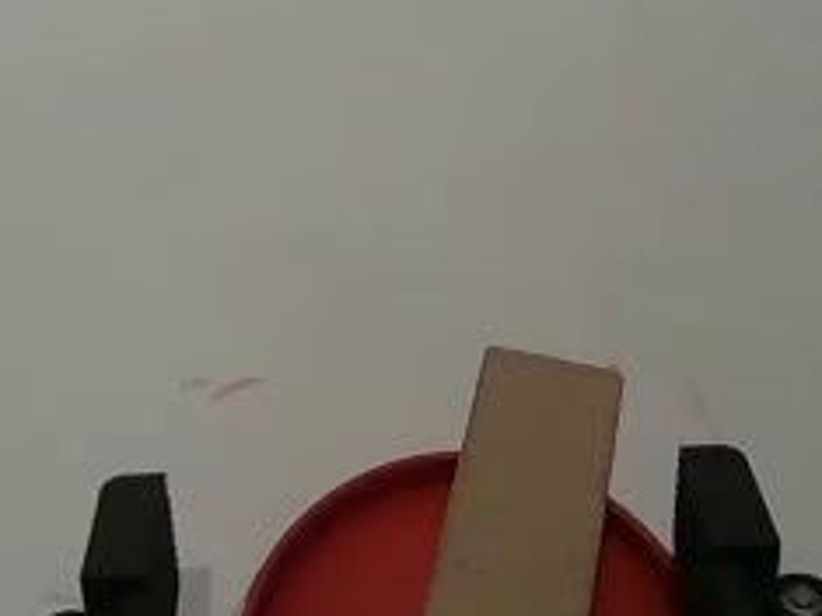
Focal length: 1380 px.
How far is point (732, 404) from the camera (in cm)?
22.5
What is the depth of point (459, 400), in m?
0.222
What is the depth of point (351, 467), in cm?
21.3
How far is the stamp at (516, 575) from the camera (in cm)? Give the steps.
Real span ≈ 1.9 cm
Endpoints: (434, 560), (592, 589)
Apparent span = √((592 − 434)² + (589 − 560)²) = 161 px
Distance from the camera = focal length × real span ÷ apparent span = 1380 × 1.9 ÷ 161 = 16.3 cm
